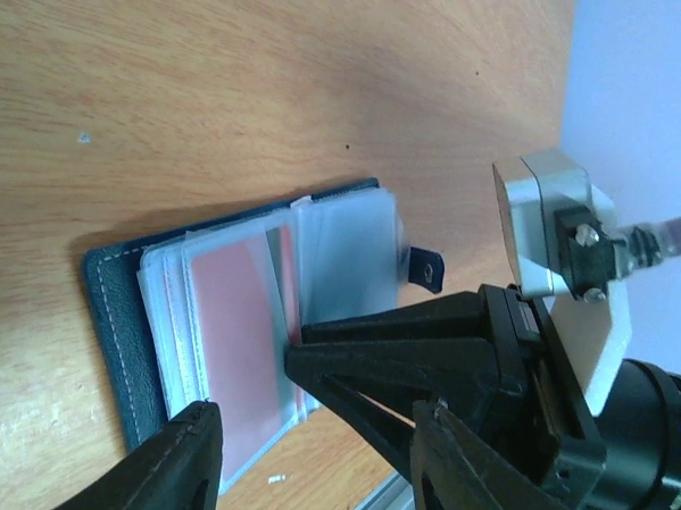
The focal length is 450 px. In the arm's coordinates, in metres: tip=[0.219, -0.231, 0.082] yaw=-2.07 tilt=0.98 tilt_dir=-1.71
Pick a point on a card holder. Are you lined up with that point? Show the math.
Card holder: pixel (110, 266)
Where the gripper would land, going straight down: (140, 359)
Gap right in the picture ≈ -0.006 m
Gap up in the picture ≈ 0.029 m
Picture right, in the arm's axes = (cos(yaw), sin(yaw)) = (cos(-2.07), sin(-2.07)) = (-0.479, -0.878)
Picture up, in the arm's axes = (-sin(yaw), cos(yaw)) = (0.878, -0.479)
Move = gap right · picture right + gap up · picture up = -0.006 · (-0.479, -0.878) + 0.029 · (0.878, -0.479) = (0.028, -0.009) m
New position = tip + move = (0.219, -0.231) + (0.028, -0.009) = (0.247, -0.240) m
Distance to move = √(0.028² + (-0.009)²) = 0.029 m
Lined up (within 0.02 m)? 0.029 ≥ 0.02, so no
